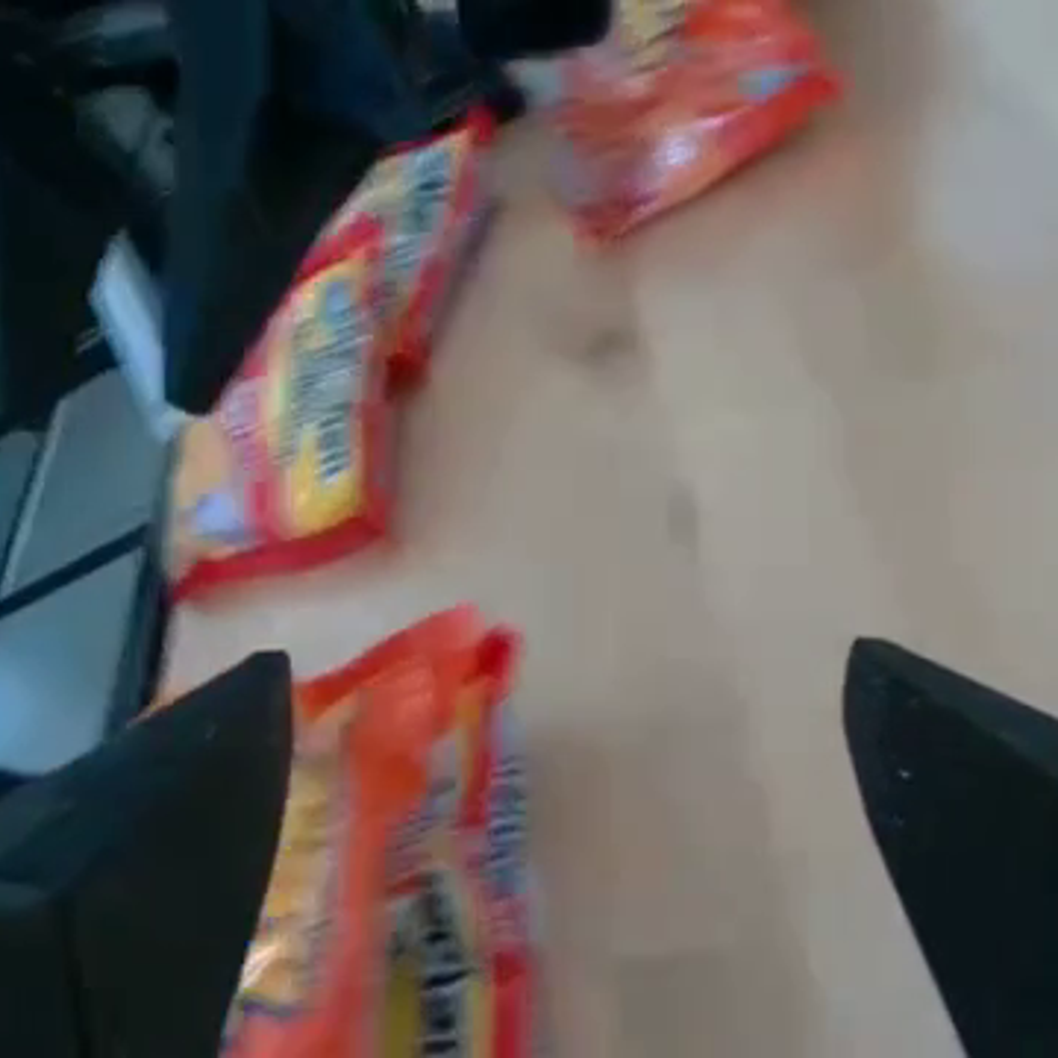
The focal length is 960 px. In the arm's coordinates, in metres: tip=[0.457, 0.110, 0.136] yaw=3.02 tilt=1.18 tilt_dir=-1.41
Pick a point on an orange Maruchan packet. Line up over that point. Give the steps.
Orange Maruchan packet: pixel (703, 77)
Going straight down, the gripper lands at: (900, 989)
Gap right in the image ≈ 0.029 m, after correcting for the viewing angle (in raw pixels, the point is left of the landing spot)
Gap up in the image ≈ 0.296 m
Image right, in the arm's axes = (cos(yaw), sin(yaw)) = (cos(3.02), sin(3.02)) = (-0.993, 0.121)
Image up, in the arm's axes = (-sin(yaw), cos(yaw)) = (-0.121, -0.993)
Move = gap right × image right + gap up × image up = 0.029 × (-0.993, 0.121) + 0.296 × (-0.121, -0.993) = (-0.065, -0.290) m
Goal = tip + move = (0.457, 0.110) + (-0.065, -0.290) = (0.392, -0.180) m
Distance to move = √((-0.065)² + (-0.290)²) = 0.297 m
Lined up to begin with (within 0.02 m)? 0.297 ≥ 0.02, so no
